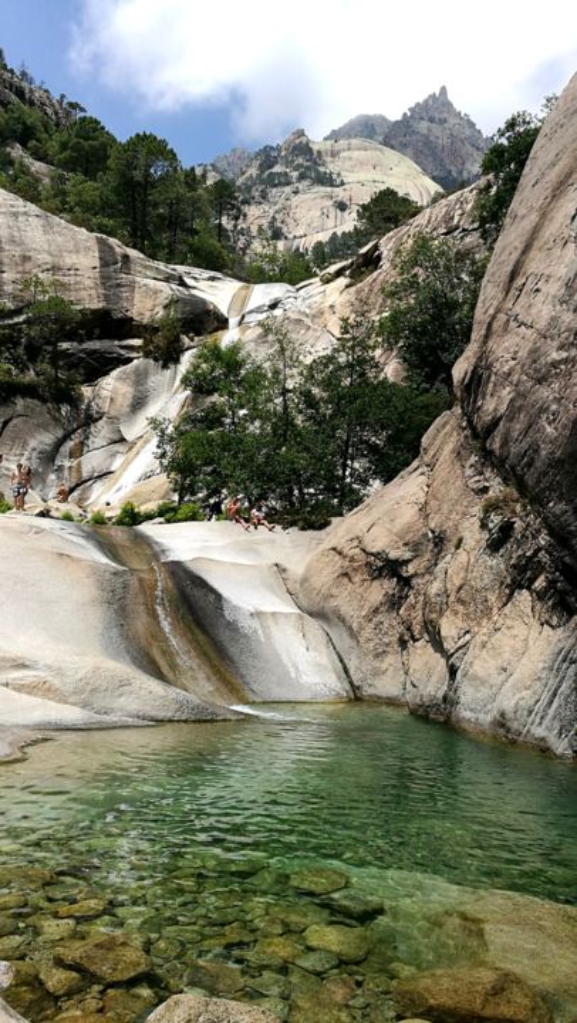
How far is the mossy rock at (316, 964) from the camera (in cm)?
643.0
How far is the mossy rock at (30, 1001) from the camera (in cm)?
559.0
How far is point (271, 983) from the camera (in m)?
6.023
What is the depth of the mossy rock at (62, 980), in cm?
589.1
